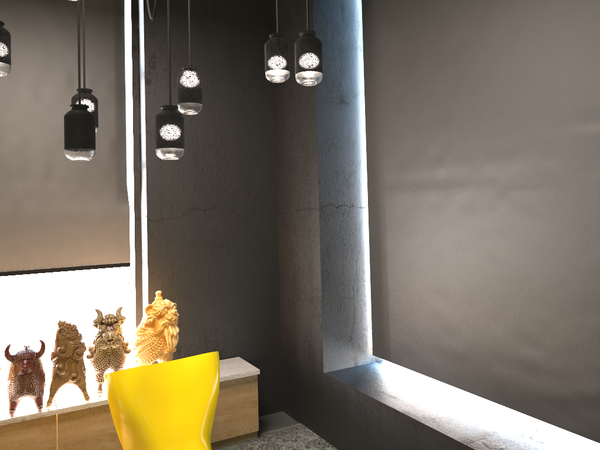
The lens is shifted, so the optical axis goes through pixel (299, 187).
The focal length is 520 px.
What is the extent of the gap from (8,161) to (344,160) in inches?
95.8

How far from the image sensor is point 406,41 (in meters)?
3.65

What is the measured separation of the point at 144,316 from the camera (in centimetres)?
347

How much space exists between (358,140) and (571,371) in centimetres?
216

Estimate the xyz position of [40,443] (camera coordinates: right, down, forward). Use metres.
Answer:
(-1.58, 1.56, 3.16)

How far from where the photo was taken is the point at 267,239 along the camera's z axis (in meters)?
4.40

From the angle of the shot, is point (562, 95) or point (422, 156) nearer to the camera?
point (562, 95)

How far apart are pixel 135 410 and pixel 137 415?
0.03 m

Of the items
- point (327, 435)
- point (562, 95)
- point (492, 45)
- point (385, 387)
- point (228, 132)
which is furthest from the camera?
point (228, 132)

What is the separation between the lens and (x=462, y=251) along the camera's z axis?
126 inches

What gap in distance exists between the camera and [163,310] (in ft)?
11.4

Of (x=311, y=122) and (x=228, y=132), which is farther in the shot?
(x=228, y=132)

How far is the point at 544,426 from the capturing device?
111 inches

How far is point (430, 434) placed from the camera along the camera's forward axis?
2.86 m

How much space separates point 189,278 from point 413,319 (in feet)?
5.68

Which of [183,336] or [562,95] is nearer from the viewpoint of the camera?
[562,95]

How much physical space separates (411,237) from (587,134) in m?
1.41

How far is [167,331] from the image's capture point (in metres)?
3.46

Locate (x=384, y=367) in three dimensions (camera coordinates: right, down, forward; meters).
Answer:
(0.64, 1.36, 3.91)

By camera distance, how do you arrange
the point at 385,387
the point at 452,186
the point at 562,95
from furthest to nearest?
the point at 385,387 → the point at 452,186 → the point at 562,95

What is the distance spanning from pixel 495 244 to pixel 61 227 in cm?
300

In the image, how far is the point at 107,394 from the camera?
111 inches

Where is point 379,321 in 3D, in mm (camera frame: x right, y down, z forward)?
(606, 1019, 3927)
